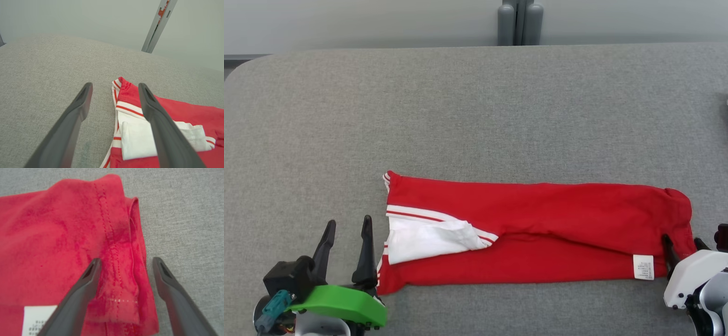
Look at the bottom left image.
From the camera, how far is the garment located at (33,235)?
It's 0.112 m away.

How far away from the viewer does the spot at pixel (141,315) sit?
The depth is 0.089 m.

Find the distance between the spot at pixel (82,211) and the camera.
Maybe 0.104 m.

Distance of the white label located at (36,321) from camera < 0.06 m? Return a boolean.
False

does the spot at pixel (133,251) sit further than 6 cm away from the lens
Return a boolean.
True

